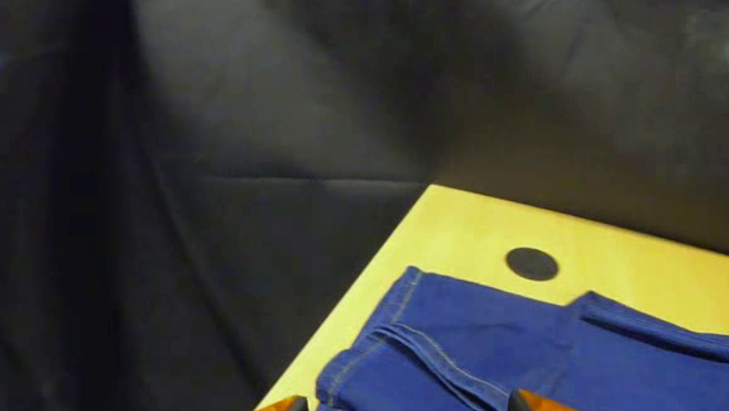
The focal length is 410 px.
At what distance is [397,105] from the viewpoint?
0.454m

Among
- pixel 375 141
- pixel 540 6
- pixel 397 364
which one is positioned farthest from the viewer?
pixel 375 141

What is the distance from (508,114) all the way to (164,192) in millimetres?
445

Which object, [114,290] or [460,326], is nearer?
[460,326]

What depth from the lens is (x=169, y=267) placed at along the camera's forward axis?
0.503 meters

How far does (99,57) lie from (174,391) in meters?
0.516

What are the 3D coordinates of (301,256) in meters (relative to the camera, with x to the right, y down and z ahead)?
(-0.087, 0.077, 0.542)

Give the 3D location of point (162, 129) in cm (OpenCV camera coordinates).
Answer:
(-26.7, -11.5, 47.8)

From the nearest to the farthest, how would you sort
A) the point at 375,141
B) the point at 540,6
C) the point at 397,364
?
the point at 397,364 → the point at 540,6 → the point at 375,141

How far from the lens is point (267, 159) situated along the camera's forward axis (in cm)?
48.7

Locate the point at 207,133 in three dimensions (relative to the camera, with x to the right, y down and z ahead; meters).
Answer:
(-0.197, -0.103, 0.473)

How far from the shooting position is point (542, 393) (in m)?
0.210

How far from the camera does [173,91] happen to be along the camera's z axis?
0.458 m

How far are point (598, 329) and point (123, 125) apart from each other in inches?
22.77

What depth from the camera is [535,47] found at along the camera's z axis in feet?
1.196

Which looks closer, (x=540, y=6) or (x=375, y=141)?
(x=540, y=6)

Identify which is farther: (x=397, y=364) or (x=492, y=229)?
(x=492, y=229)

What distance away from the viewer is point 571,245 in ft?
1.298

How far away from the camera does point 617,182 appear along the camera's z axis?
41.0 cm

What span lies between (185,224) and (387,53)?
35.4 centimetres

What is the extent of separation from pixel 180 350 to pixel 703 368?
0.615 metres

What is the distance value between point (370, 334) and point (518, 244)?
21.0 cm

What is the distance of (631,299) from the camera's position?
0.310 m
